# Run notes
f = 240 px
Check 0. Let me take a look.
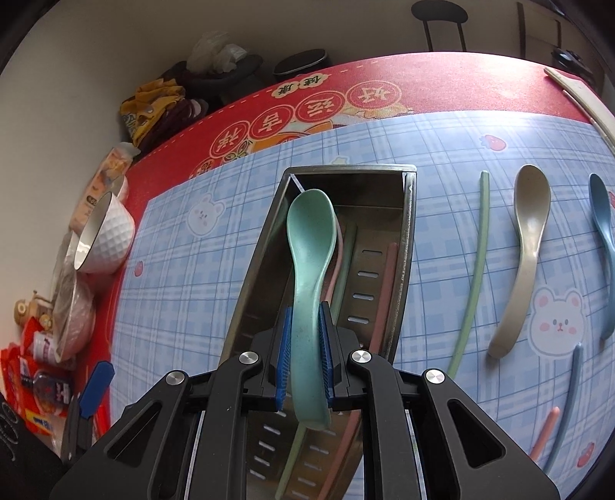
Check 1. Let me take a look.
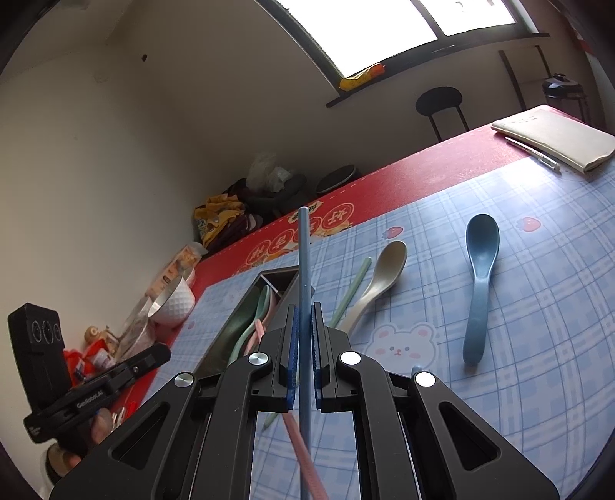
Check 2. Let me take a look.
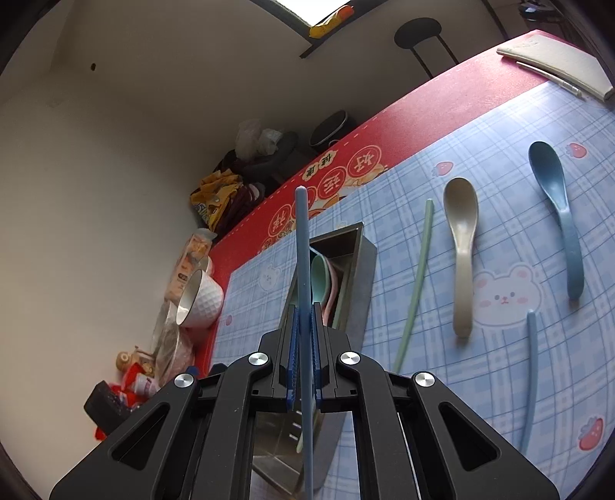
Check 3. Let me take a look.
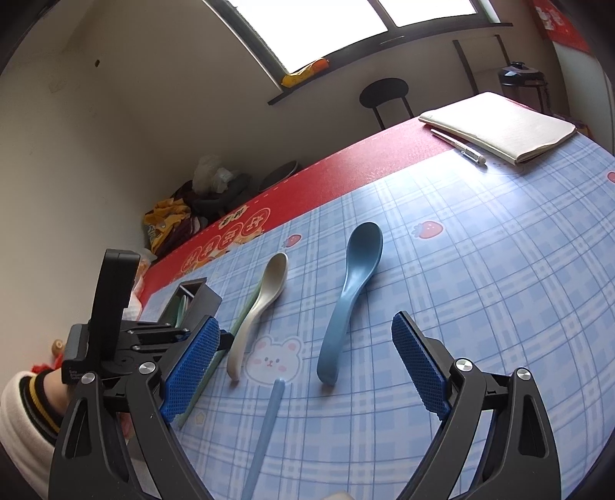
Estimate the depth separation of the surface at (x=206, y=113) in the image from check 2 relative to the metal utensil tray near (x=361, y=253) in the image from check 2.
Roughly 809 mm

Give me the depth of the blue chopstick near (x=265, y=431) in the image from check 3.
Roughly 145 mm

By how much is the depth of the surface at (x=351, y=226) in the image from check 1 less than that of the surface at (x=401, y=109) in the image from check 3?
527 mm

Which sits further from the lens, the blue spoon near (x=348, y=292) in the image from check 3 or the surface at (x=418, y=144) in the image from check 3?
The surface at (x=418, y=144) in the image from check 3

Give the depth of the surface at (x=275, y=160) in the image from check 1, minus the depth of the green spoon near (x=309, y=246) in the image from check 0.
985 mm

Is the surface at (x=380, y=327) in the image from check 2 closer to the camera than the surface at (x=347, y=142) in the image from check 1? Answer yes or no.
Yes

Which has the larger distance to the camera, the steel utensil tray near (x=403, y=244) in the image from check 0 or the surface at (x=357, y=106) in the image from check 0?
The surface at (x=357, y=106) in the image from check 0

